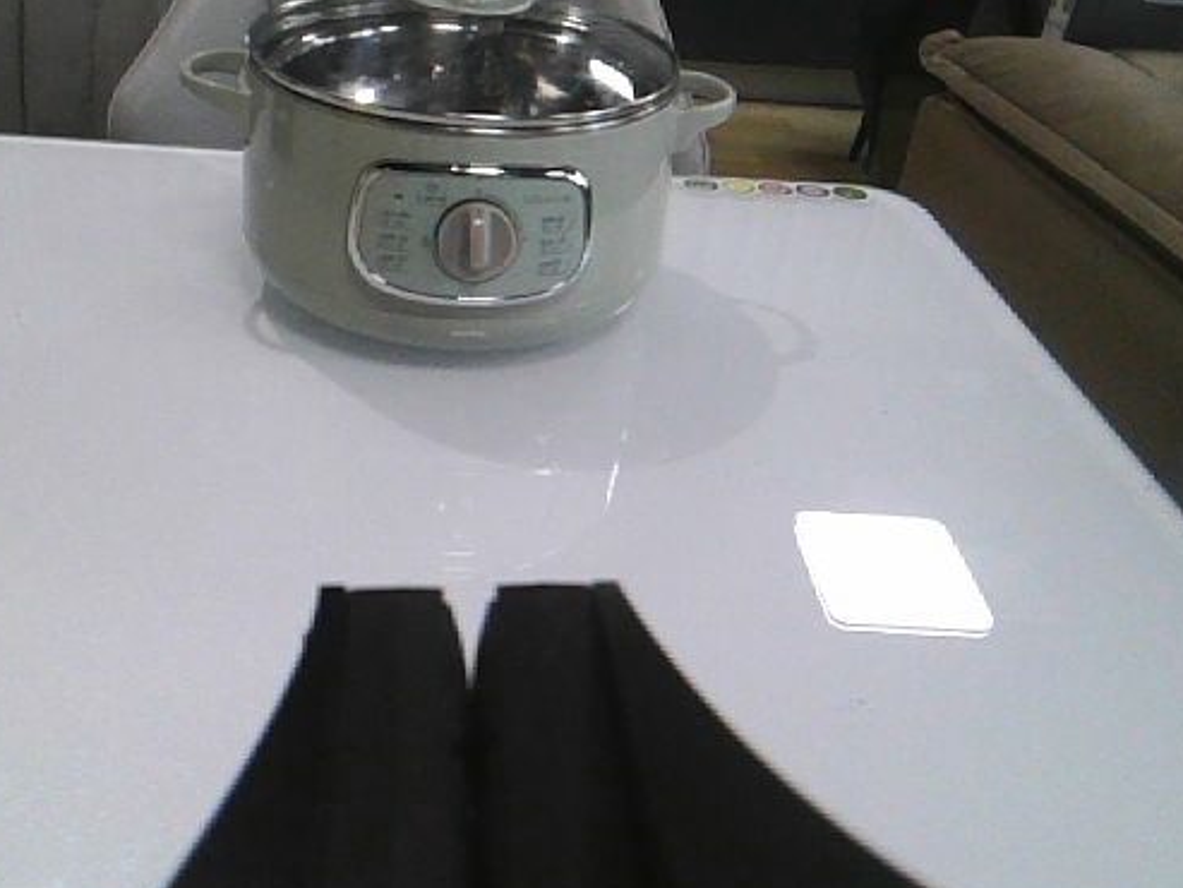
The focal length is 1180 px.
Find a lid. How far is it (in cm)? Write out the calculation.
Pixel: (461, 51)
Endpoints: (250, 33), (649, 33)
Apparent size = 649 − 250 = 399 px
Actual size ≈ 22.4 cm
Depth = focal length × actual size ÷ apparent size = 1180 × 22.4 ÷ 399 = 66.2 cm
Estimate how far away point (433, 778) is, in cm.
8.8
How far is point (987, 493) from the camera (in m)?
0.574
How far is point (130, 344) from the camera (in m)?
0.635
